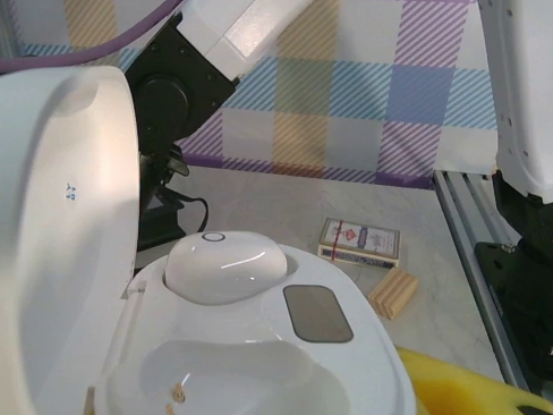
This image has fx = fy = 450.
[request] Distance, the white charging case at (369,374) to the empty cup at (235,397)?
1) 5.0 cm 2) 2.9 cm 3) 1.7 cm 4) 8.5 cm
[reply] 3) 1.7 cm
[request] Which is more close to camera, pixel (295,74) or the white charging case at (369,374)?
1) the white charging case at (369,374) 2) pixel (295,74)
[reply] 1) the white charging case at (369,374)
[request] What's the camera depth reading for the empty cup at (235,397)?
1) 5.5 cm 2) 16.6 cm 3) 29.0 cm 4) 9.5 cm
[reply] 1) 5.5 cm
